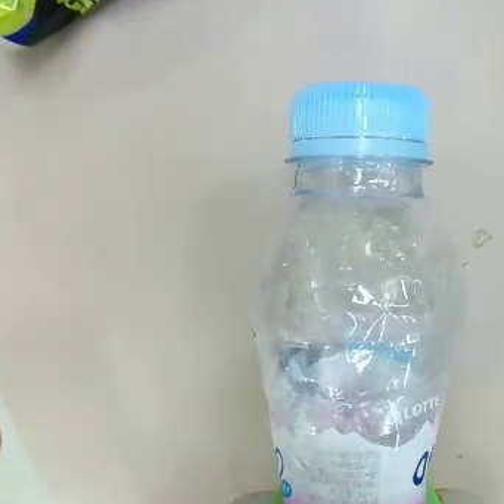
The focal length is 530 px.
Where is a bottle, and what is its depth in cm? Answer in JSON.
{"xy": [354, 347], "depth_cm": 9.2}
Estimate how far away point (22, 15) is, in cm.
11.9
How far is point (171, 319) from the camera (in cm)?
16.8
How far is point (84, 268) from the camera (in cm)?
16.5
